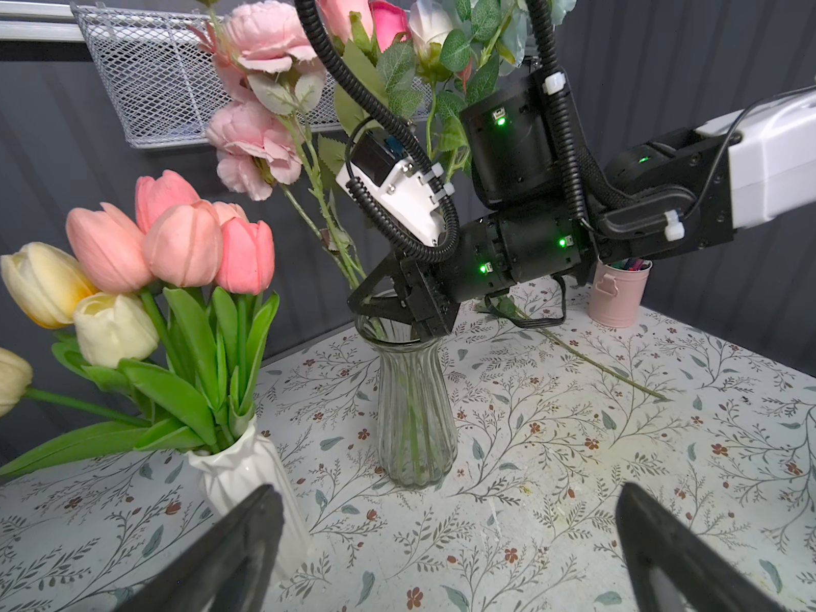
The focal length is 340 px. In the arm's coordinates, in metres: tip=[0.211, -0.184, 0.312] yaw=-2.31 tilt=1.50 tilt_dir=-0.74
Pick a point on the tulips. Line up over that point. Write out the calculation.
Tulips: at (184, 244)
Going straight down, the gripper lands: below the image
Offset right in the image ≈ -0.137 m
Offset up in the image ≈ 0.116 m
Image right, in the arm's axes = (cos(yaw), sin(yaw)) = (cos(-2.31), sin(-2.31)) = (-0.674, -0.739)
Image up, in the arm's axes = (-sin(yaw), cos(yaw)) = (0.739, -0.674)
Move = offset right × image right + offset up × image up = -0.137 × (-0.674, -0.739) + 0.116 × (0.739, -0.674) = (0.178, 0.023) m
New position = tip + move = (0.211, -0.184) + (0.178, 0.023) = (0.389, -0.161) m
Distance to move = √(0.178² + 0.023²) = 0.179 m
Lined up before the move (within 0.02 m)? 0.179 ≥ 0.02, so no
